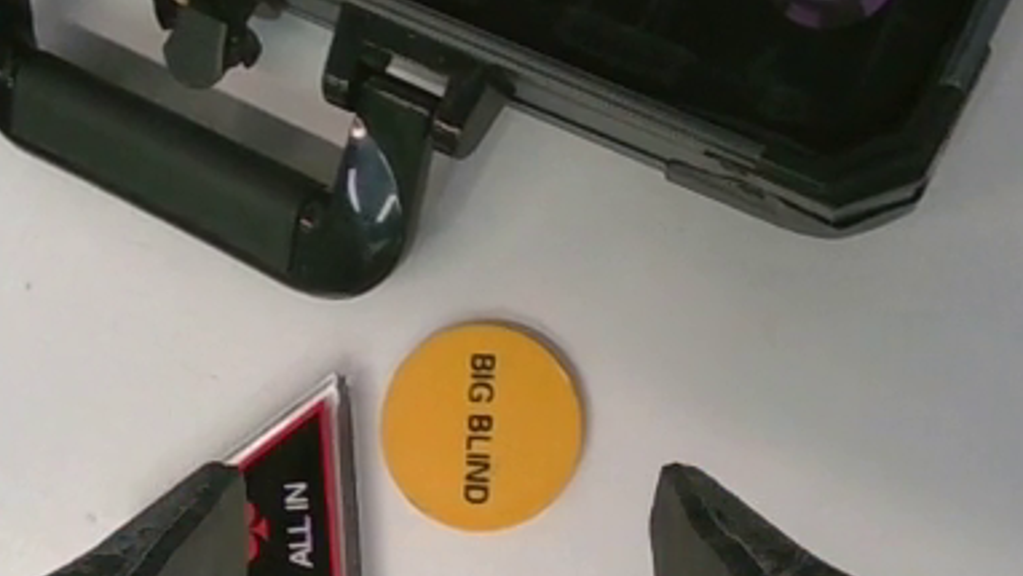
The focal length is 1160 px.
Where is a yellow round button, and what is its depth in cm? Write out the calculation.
Position in the image: (480, 413)
Opposite edges: (483, 325), (483, 529)
Apparent span = 529 − 325 = 204 px
Physical span ≈ 4.7 cm
Depth = focal length × physical span / apparent span = 1160 × 4.7 / 204 = 26.7 cm
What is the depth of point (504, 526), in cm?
26.3
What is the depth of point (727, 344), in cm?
25.7
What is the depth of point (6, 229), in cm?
31.0
